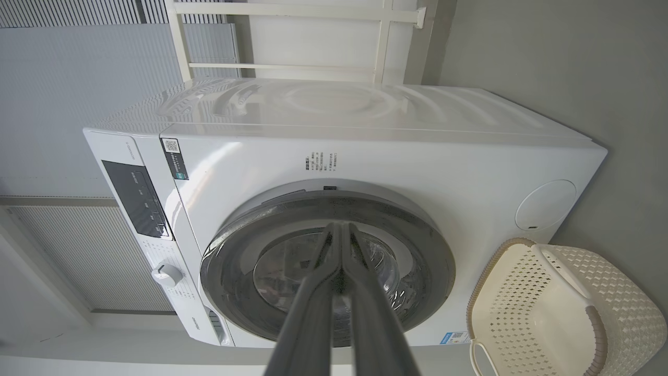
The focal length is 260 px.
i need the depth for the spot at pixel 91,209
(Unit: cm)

127.8

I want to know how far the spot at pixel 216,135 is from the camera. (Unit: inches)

13.7

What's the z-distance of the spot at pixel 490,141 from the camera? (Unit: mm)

364

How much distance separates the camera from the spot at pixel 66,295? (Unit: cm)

153.5

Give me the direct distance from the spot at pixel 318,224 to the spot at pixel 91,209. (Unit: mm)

1537

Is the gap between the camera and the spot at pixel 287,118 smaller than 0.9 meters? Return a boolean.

true

